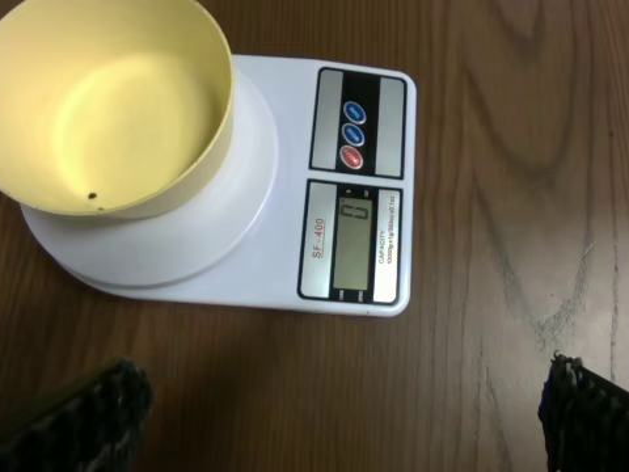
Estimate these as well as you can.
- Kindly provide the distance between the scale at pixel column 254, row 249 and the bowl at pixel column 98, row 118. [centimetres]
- Best guess: 10.9 cm.
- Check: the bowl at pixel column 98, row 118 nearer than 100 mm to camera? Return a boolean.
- false
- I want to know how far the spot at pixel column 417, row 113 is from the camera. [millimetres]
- Around 274 mm.
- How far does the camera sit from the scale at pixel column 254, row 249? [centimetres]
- Approximately 23.7 cm.
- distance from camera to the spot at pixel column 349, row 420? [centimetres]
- Approximately 23.4 cm.
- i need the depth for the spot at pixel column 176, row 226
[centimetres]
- I'd say 22.1 cm.
